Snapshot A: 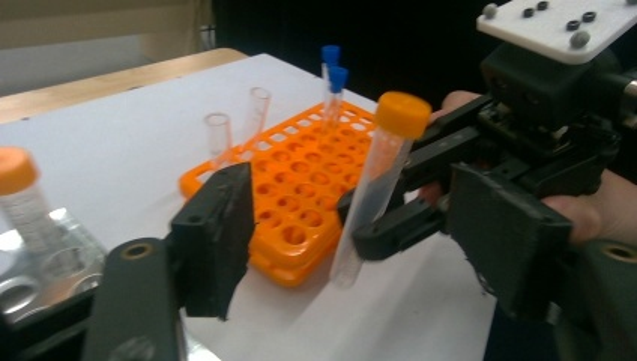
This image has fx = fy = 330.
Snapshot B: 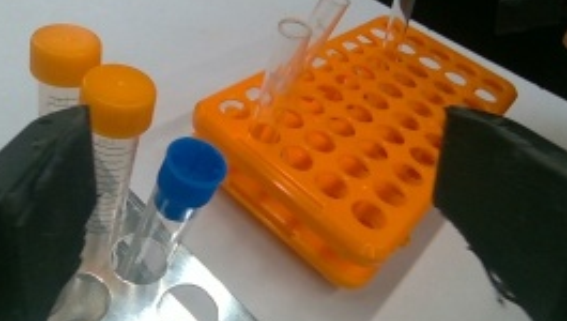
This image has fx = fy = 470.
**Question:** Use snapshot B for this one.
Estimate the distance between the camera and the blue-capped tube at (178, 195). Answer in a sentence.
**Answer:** From the lens, the blue-capped tube at (178, 195) is about 11.7 cm away.

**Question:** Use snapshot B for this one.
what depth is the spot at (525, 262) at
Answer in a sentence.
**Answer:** The spot at (525, 262) appears at a camera distance of 8.3 cm.

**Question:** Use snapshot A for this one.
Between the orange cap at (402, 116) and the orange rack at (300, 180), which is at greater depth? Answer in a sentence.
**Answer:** Of the orange cap at (402, 116) and the orange rack at (300, 180), the more distant from the viewpoint is the orange rack.

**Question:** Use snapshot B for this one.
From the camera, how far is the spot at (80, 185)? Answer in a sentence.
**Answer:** From the lens, the spot at (80, 185) is about 7.9 cm away.

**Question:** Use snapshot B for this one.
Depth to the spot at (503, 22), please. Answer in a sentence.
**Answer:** Relative to the camera, the spot at (503, 22) sits at a depth of 31.8 cm.

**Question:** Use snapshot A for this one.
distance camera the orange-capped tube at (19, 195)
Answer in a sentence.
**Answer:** The orange-capped tube at (19, 195) is at a depth of 14.6 cm.

